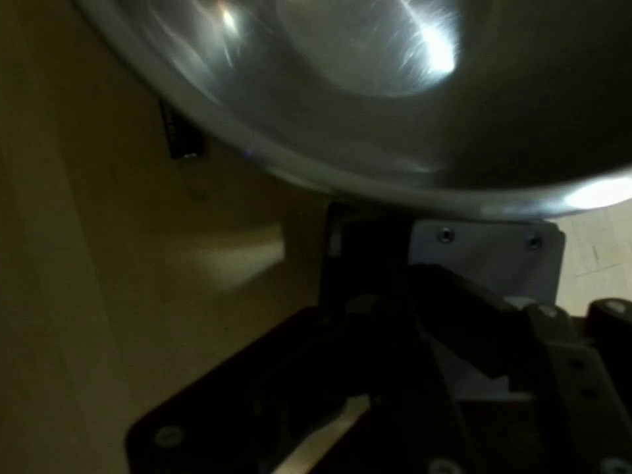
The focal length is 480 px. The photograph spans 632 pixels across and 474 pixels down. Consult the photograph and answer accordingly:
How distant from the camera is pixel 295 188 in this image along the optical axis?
0.217 m

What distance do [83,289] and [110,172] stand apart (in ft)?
0.174

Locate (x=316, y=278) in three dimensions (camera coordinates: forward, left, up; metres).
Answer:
(0.219, 0.000, -0.019)

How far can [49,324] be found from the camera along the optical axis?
0.697 feet

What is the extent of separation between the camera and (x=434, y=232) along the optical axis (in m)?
0.160

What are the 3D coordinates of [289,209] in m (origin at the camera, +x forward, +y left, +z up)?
(0.217, 0.012, 0.012)

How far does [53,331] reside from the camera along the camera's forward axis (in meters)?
0.213

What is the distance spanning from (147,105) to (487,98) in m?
0.147

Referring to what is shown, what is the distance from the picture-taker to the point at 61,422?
0.215 m

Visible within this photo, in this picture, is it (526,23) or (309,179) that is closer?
(309,179)

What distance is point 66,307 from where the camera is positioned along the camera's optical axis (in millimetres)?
213

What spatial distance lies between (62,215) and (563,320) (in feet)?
0.646

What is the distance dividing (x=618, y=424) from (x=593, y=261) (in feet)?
0.563

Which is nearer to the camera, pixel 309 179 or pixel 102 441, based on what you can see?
pixel 309 179

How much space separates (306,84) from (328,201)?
5.2 cm

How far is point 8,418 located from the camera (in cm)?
21.3

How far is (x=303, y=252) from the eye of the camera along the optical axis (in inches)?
8.58

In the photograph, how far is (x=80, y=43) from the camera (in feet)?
0.688

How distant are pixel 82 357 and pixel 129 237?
0.057m

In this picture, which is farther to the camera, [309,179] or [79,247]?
[79,247]

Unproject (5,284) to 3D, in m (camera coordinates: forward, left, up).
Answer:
(0.211, 0.134, -0.020)
